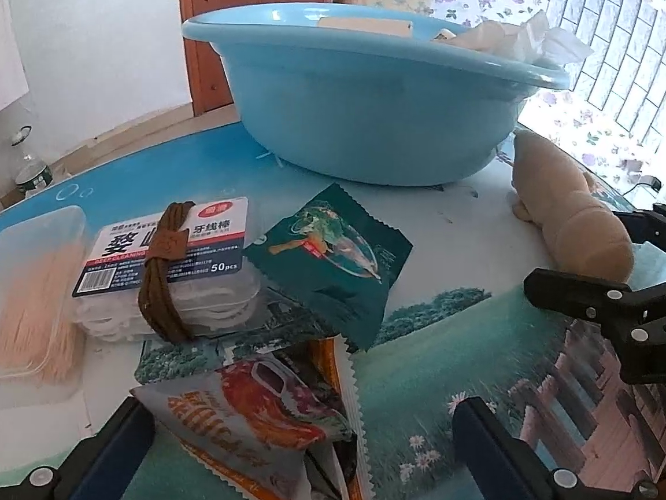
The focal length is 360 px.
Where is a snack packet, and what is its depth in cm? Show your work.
Location: (336, 260)
Edges: (284, 219), (386, 296)
Size in the image = sqrt((386 - 284)**2 + (296 - 219)**2) = 128 px
Physical size ~ 4.7 cm
Depth = focal length * physical size / size in the image = 360 * 4.7 / 128 = 13.2 cm
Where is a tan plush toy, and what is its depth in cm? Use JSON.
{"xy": [587, 242], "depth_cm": 12.4}
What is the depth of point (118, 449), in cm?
8.1
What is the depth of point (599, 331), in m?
0.133
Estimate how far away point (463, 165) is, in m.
0.180
